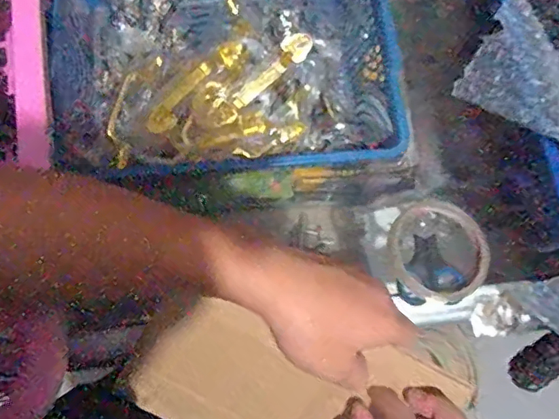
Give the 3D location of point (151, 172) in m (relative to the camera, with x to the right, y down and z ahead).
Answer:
(-0.099, -0.028, 0.395)

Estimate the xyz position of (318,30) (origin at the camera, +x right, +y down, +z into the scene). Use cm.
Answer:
(3.6, -17.2, 50.4)

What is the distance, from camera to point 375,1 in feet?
1.613

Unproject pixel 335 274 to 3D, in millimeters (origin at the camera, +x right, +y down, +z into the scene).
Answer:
(30, 36, 297)

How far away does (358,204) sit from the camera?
0.678m

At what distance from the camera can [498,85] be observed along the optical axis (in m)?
0.449

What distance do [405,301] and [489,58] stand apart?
0.222 meters

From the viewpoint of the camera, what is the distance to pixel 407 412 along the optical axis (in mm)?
327

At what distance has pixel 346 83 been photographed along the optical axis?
0.507 metres

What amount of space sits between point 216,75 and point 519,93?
25.3cm

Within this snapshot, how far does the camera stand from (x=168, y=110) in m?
0.448

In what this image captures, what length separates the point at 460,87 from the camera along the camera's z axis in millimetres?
476

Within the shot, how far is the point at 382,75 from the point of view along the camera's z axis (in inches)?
19.77

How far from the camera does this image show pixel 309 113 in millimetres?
495
